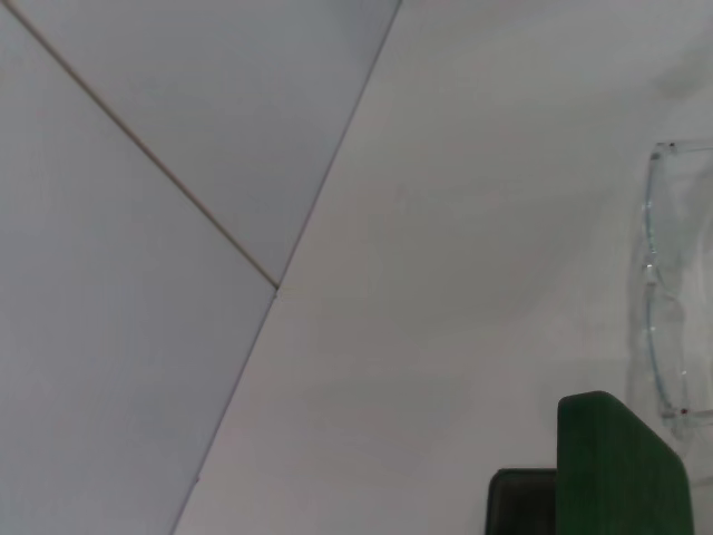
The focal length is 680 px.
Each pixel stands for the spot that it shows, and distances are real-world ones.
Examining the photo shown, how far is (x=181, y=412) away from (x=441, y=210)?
210mm

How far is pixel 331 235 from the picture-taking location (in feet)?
1.635

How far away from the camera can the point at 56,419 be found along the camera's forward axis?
1.122 ft

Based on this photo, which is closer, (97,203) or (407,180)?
(97,203)

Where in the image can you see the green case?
[618,469]

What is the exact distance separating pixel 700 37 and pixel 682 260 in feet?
0.585

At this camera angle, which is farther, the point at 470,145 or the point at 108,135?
the point at 470,145

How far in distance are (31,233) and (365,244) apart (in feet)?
0.702

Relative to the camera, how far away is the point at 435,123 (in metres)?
0.521

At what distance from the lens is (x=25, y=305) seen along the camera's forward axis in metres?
0.333

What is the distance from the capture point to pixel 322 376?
41.2 cm

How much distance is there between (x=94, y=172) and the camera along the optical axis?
369mm

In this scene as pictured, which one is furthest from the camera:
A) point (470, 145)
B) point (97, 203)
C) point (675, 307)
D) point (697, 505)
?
point (470, 145)

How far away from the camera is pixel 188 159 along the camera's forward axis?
1.390 ft

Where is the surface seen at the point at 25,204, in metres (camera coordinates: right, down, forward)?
(-0.159, -0.032, 0.336)

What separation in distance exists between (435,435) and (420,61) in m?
0.364

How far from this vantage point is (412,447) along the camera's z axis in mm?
347

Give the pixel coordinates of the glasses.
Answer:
(668, 280)

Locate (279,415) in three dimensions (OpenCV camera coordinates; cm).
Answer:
(-4.2, 8.8, 41.1)
